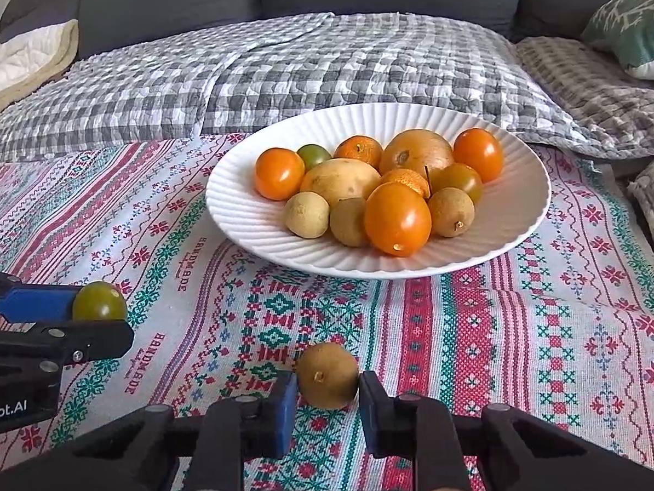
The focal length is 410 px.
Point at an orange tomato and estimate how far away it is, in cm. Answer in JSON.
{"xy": [280, 170], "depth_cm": 23.9}
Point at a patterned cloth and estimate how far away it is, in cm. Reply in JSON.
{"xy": [569, 328], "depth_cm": 17.3}
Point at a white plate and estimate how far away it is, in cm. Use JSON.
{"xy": [514, 204], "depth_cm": 21.0}
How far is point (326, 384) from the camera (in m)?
0.141
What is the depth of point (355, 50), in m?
0.396
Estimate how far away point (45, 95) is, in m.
0.543
